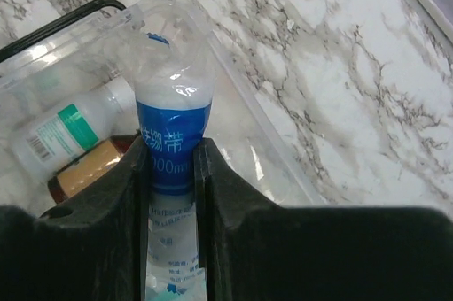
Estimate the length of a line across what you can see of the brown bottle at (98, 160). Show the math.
True span ≈ 7.6 cm
Edge pixels: (51, 195), (133, 135)
Span in the image = √((133 − 51)² + (195 − 135)²) = 102 px
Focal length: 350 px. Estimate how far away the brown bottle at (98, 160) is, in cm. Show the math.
Distance from the camera = focal length × true span ÷ span in the image = 350 × 7.6 ÷ 102 = 26.1 cm
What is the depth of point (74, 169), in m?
0.268
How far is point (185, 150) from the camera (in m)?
0.128
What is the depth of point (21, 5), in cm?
30.8
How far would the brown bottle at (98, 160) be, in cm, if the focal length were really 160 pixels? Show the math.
Distance from the camera = focal length × true span ÷ span in the image = 160 × 7.6 ÷ 102 = 11.9 cm
